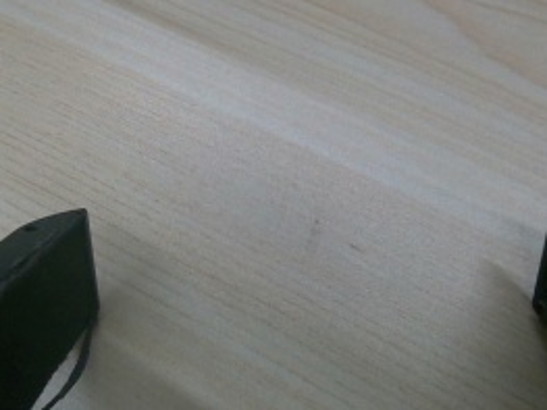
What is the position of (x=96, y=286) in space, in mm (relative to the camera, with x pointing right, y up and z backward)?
(-36, -17, -92)

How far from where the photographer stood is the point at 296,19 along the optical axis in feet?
0.446

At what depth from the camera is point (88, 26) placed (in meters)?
0.135

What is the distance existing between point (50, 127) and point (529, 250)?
0.124m

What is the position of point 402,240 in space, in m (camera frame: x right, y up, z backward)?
(0.030, -0.008, -0.106)

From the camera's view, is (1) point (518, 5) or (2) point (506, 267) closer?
(2) point (506, 267)

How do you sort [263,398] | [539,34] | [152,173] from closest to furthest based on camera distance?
1. [263,398]
2. [152,173]
3. [539,34]

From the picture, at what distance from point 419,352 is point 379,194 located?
0.123 ft

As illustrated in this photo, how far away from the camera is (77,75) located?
0.127m

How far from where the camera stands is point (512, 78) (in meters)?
0.127

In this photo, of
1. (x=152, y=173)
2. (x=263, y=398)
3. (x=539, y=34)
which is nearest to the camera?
(x=263, y=398)

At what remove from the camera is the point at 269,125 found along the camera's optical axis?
120 mm

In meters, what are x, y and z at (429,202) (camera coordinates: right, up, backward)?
(0.038, 0.001, -0.111)

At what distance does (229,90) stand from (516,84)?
0.265 ft

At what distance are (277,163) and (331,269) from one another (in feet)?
0.099

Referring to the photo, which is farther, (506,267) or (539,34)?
(539,34)

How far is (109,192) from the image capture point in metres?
0.111

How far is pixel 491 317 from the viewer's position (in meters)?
0.099

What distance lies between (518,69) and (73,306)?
0.423ft

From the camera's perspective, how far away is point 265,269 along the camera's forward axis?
104 mm

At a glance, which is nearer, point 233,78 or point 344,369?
point 344,369

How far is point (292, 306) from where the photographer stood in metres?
0.100

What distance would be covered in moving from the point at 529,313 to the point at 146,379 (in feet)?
0.274
